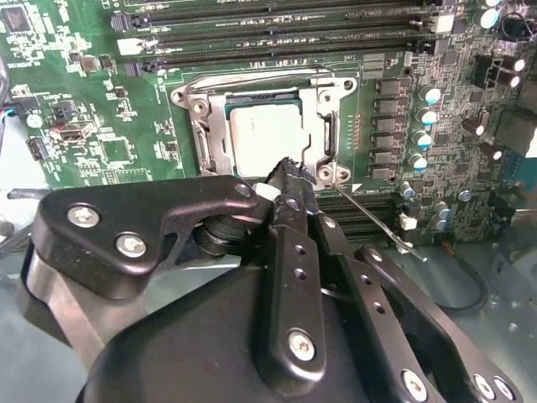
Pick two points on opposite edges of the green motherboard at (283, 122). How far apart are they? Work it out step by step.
Real span ~ 27.7 cm
Edge pixels: (25, 122), (501, 122)
Span in pixels = 501 - 25 = 476 px
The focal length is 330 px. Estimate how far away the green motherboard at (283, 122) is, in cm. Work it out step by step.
Depth = focal length * real span / span in pixels = 330 * 27.7 / 476 = 19.2 cm
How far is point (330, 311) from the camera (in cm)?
8.4
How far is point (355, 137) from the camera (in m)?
0.198
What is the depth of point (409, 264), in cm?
23.0
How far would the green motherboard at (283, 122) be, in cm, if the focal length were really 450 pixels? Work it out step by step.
Depth = focal length * real span / span in pixels = 450 * 27.7 / 476 = 26.2 cm
